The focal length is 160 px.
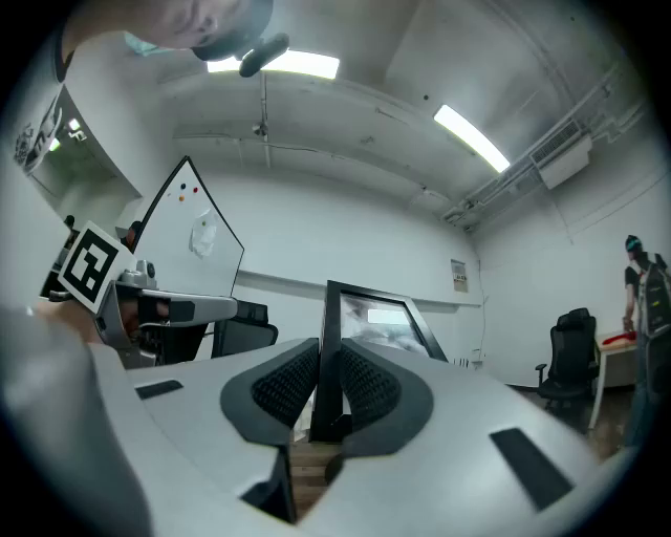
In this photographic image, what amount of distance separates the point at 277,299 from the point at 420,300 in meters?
1.82

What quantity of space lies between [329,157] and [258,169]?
1065mm

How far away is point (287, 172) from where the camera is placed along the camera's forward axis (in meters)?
2.10

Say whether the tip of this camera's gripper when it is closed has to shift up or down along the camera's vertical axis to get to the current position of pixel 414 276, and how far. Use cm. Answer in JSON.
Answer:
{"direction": "down", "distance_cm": 11.8}

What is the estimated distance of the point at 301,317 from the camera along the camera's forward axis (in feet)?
5.55

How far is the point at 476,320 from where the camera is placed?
85.94 inches

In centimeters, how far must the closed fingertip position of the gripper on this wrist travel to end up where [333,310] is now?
3.7

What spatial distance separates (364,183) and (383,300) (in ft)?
8.07

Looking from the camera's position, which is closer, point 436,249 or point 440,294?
point 440,294

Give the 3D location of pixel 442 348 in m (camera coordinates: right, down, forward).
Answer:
(1.616, 1.260, 1.909)

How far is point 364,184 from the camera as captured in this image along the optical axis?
2.25 metres

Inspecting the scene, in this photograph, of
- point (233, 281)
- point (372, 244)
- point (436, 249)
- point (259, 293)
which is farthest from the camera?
point (436, 249)

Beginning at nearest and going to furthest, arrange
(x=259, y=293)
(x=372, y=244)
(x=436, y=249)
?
(x=259, y=293), (x=372, y=244), (x=436, y=249)

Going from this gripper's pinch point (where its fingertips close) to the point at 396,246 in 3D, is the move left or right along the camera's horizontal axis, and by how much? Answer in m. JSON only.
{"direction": "right", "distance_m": 0.873}

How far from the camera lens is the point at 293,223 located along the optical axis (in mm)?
1855

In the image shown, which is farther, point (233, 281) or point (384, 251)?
point (384, 251)

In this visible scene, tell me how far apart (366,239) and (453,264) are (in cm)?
161.8

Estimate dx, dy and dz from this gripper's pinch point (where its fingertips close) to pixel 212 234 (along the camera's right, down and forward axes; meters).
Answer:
(-0.816, -0.252, 0.805)

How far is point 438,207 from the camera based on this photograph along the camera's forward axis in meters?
2.38

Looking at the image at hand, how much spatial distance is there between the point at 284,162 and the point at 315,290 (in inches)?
72.65

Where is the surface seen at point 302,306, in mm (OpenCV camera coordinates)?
(-353, 485, 1730)

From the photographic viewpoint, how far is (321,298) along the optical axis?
1.80 meters

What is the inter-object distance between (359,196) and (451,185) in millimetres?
1570

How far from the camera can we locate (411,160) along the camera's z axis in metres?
1.91

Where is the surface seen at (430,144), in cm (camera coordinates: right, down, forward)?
(127.5, -157.9, 160.3)

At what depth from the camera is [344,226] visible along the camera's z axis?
199.9cm

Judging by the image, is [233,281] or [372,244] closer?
[233,281]
